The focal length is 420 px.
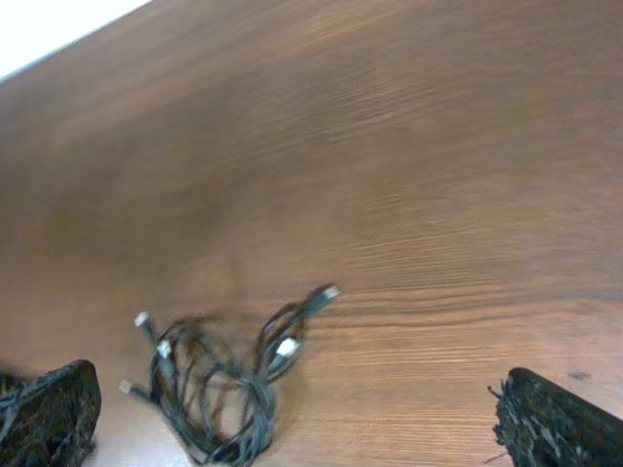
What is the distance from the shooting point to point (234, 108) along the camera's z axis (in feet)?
1.430

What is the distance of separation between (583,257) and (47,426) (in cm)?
32.1

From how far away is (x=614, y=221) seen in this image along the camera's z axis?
11.34 inches

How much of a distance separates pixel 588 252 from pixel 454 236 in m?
0.089

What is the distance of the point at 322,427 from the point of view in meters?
0.349

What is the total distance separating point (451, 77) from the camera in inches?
13.70

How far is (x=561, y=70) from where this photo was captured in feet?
1.032

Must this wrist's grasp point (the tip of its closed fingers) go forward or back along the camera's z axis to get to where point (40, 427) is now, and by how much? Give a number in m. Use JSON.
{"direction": "back", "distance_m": 0.021}

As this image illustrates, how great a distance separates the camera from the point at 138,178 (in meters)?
0.478

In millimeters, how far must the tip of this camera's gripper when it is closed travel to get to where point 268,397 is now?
301

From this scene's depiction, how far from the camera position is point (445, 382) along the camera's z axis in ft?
1.038

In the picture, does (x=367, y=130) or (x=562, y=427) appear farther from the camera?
(x=367, y=130)

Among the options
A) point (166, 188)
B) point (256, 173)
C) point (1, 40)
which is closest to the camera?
point (256, 173)

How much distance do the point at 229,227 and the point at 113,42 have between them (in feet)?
1.044

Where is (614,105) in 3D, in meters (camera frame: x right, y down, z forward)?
(0.213, -0.090, 0.297)

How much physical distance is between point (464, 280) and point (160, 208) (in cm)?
31.8

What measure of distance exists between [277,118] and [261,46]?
8.6cm

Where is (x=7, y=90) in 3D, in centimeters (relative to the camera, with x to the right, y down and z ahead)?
(-45.8, -21.6, 61.9)

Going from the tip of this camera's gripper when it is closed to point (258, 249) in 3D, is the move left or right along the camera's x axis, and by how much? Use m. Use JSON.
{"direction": "left", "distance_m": 0.048}

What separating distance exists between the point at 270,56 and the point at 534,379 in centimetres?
41.0

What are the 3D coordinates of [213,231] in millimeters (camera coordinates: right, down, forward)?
(-99, -2, 423)

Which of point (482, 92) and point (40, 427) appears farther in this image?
point (482, 92)

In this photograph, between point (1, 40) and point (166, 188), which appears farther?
point (1, 40)

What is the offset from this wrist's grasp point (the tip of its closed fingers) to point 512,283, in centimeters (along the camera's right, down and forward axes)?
(14.8, 0.2, 21.3)

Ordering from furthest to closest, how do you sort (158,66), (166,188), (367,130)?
(158,66) → (166,188) → (367,130)

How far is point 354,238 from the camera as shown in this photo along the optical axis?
36.2 centimetres

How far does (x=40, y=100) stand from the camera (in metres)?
0.579
